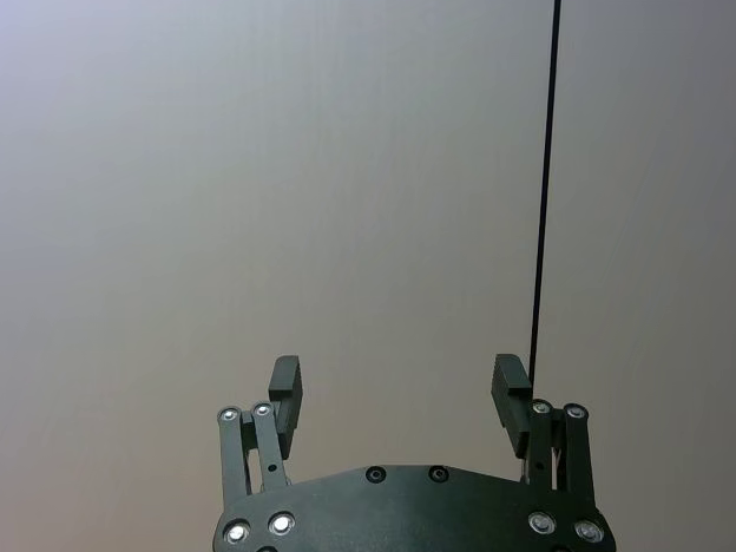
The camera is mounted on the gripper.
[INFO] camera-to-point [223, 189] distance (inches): 12.7
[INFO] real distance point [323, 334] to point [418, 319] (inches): 2.7
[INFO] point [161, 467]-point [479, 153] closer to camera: point [479, 153]
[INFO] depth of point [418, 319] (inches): 12.8
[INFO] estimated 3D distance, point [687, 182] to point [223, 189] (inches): 12.2
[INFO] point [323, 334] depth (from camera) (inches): 13.1
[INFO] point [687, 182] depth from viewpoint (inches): 11.7
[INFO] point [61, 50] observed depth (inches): 12.6
